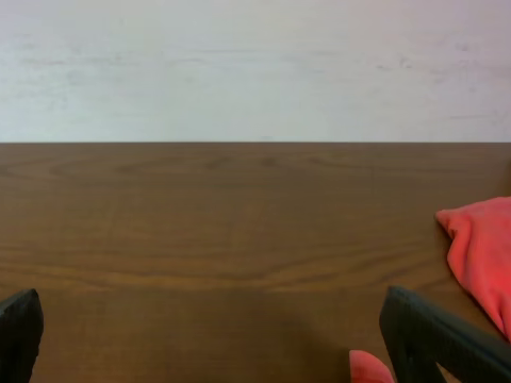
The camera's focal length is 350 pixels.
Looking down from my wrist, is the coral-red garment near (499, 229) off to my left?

no

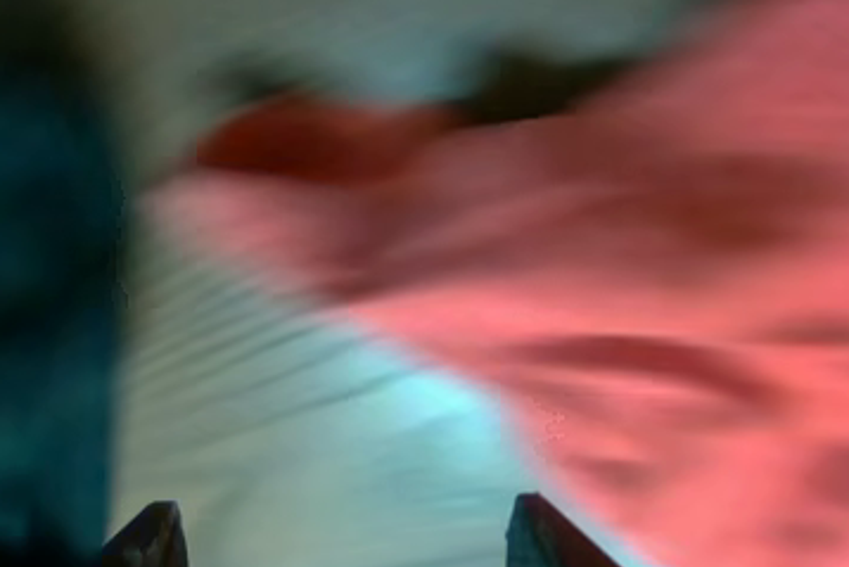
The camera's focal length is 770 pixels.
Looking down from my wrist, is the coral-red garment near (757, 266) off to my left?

no

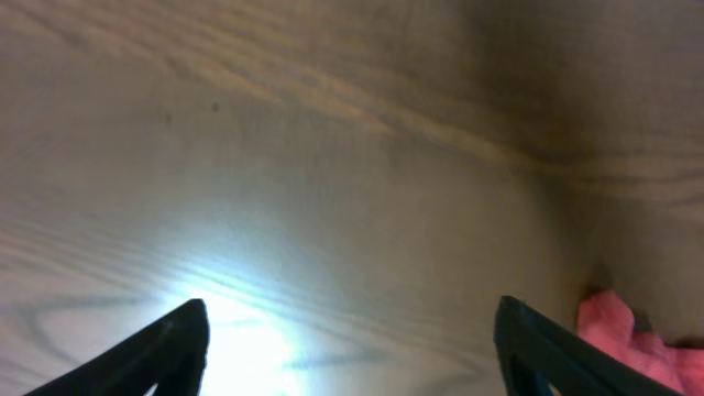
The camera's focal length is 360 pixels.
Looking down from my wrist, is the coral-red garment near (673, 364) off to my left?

no

